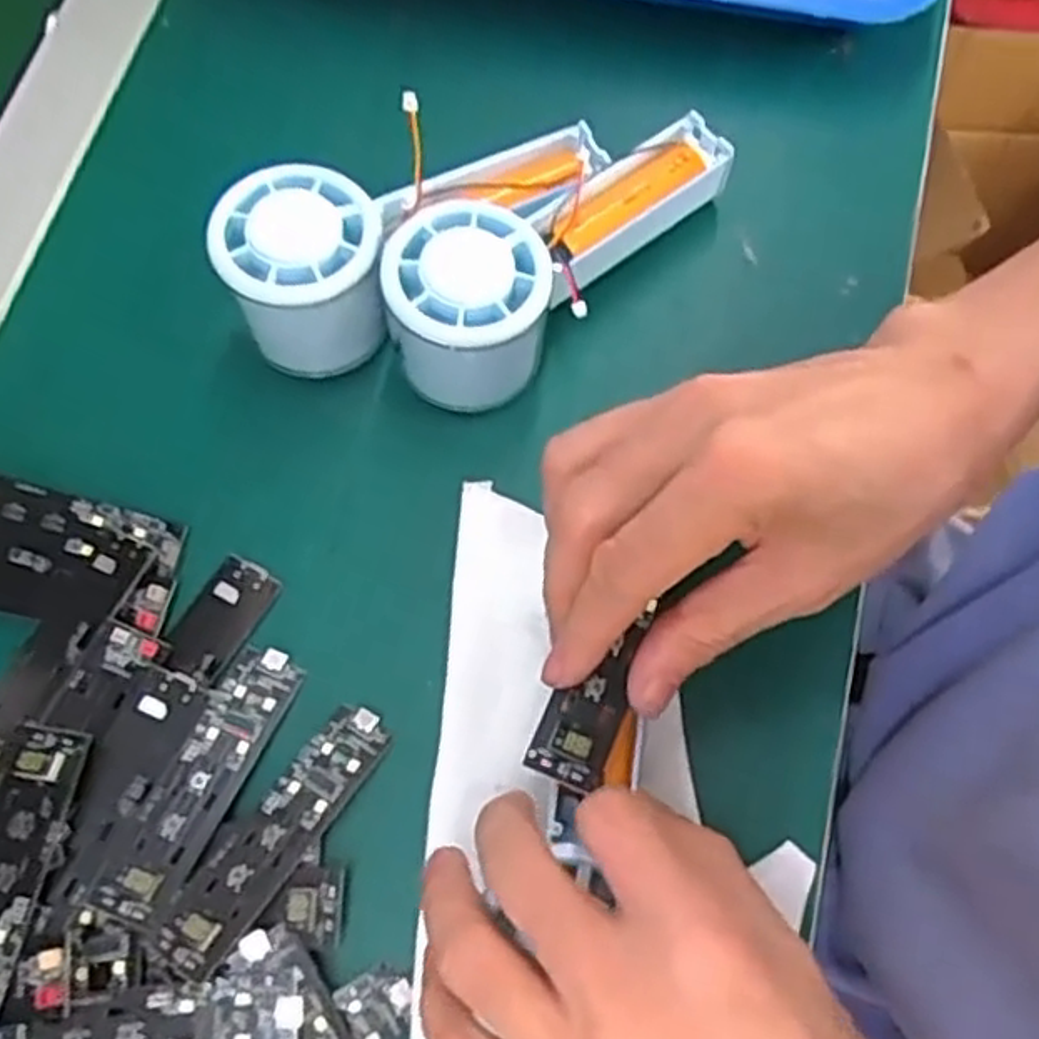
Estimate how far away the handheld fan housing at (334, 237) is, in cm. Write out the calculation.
Endpoints: (279, 370), (582, 121)
Physical size ≈ 14.9 cm
Size in the image = √((582 - 279)² + (370 - 121)²) = 392 px
Focal length ≈ 1000 px
Depth = focal length · physical size / size in the image = 1000 · 14.9 / 392 = 38.0 cm
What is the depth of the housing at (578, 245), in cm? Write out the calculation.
Endpoints: (382, 290), (733, 156)
Physical size ≈ 14.2 cm
Size in the image = √((733 - 382)² + (290 - 156)²) = 376 px
Depth = focal length · physical size / size in the image = 1000 · 14.2 / 376 = 37.8 cm
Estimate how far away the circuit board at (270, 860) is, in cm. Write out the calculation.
Endpoints: (371, 710), (167, 972)
Physical size ≈ 10.6 cm
Size in the image = √((371 - 167)² + (972 - 710)²) = 332 px
Depth = focal length · physical size / size in the image = 1000 · 10.6 / 332 = 31.9 cm
